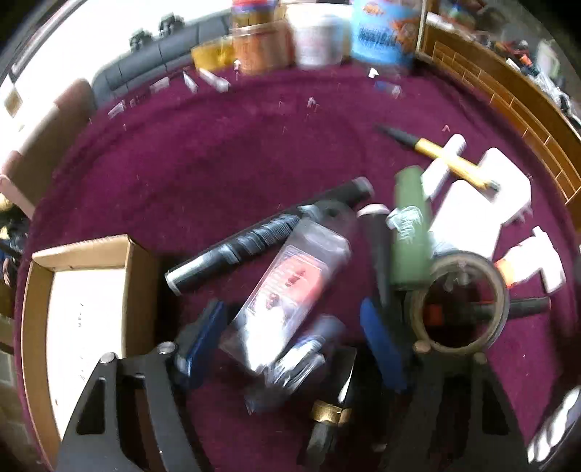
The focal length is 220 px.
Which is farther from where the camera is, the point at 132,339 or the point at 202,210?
the point at 202,210

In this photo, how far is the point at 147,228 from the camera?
16.0 cm

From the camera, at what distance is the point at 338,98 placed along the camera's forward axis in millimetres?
215

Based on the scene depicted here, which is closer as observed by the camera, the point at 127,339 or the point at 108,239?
the point at 127,339

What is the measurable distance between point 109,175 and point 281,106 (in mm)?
231

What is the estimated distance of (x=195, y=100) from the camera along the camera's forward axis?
24.8cm

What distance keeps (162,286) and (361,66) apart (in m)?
0.375

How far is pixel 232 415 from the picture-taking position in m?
0.099

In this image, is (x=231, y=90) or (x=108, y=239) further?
(x=231, y=90)

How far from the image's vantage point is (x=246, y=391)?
106 millimetres

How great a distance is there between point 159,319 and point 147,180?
0.141m

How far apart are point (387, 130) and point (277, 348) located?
20.3 centimetres

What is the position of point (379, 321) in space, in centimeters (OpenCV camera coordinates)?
(3.7, 3.2, 8.4)

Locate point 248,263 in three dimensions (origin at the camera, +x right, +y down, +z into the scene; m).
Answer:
(-0.027, 0.012, 0.140)

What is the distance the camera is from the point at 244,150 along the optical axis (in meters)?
0.186

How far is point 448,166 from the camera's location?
5.50 inches

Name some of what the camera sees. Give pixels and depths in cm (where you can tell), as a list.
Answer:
- open cardboard box (40, 291)
- red label (291, 291): 11.9 cm
- green tube (410, 232): 11.1 cm
- black cylinder (269, 232): 13.9 cm
- tape roll (461, 301): 10.5 cm

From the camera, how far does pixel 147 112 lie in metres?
0.263
